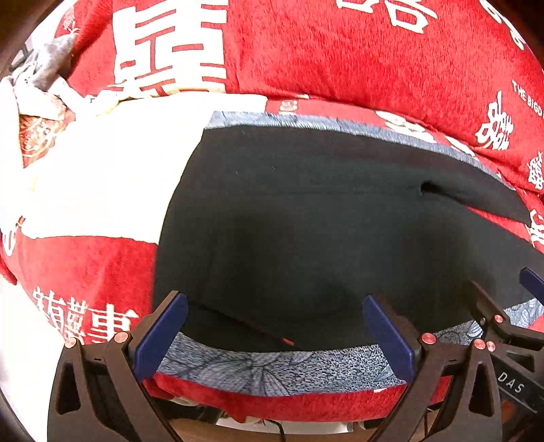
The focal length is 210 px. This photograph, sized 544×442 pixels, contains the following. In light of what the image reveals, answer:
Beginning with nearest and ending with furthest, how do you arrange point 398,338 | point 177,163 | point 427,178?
point 398,338 → point 427,178 → point 177,163

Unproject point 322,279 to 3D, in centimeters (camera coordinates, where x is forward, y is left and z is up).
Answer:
(16.4, -4.0, -3.8)

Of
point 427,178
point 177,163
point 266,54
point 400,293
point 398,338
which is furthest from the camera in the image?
point 266,54

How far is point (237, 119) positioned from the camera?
0.944 feet

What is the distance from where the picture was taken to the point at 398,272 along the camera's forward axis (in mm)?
163

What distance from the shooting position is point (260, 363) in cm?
13.9

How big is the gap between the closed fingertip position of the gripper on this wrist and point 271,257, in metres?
0.046

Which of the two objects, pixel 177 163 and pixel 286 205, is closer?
pixel 286 205

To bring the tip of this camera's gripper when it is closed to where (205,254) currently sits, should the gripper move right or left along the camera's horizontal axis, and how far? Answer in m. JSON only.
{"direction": "left", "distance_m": 0.060}

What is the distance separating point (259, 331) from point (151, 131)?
352 millimetres

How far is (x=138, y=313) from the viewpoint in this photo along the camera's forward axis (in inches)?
6.90

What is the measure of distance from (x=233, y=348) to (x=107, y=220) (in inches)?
8.42

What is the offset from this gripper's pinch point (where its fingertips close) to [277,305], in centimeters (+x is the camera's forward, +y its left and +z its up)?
(2.7, -0.4, -2.2)

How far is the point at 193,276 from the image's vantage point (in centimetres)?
17.0

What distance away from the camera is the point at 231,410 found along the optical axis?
0.147 meters

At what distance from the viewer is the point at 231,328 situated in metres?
0.152

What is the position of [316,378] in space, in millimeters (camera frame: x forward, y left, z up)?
(129, -33, -111)

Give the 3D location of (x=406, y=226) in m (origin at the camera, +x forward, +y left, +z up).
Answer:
(0.180, -0.133, 0.005)

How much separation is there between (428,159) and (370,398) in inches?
12.90

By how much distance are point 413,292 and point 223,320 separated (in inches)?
6.67

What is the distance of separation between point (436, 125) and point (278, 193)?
472mm

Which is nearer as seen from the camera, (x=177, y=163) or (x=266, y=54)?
(x=177, y=163)

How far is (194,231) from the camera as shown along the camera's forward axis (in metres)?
0.191

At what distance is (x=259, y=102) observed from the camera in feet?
1.145

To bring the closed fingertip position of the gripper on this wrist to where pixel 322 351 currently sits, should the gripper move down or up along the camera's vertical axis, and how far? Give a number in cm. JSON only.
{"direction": "down", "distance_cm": 5.7}

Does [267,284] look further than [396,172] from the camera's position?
No

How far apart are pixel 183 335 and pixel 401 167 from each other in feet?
0.908
